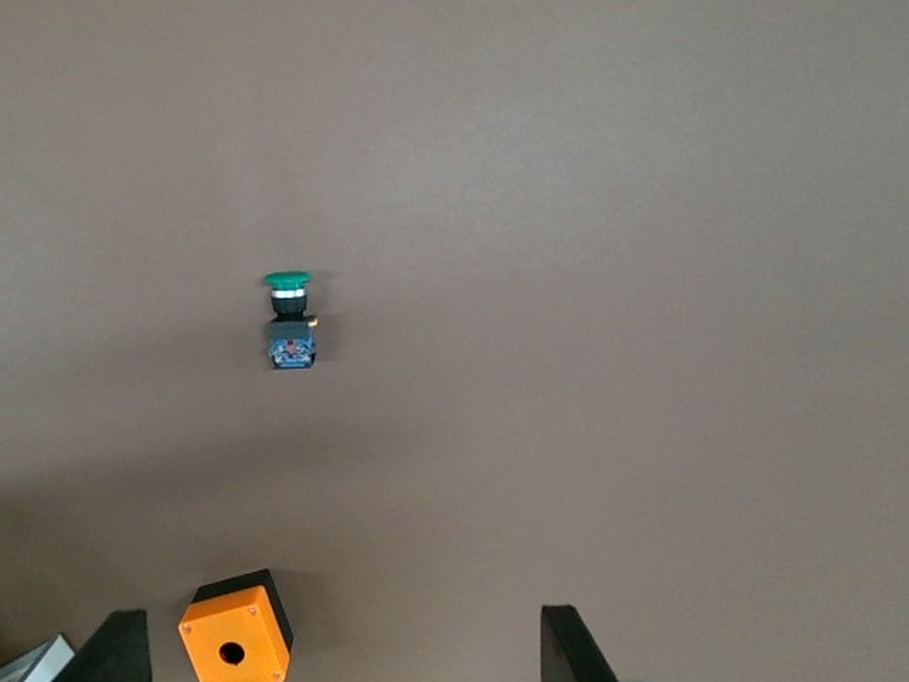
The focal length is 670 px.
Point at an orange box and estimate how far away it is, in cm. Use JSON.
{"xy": [234, 627], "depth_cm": 56.7}
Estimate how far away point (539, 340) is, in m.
0.579
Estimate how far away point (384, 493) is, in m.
0.607
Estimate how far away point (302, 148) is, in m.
0.544
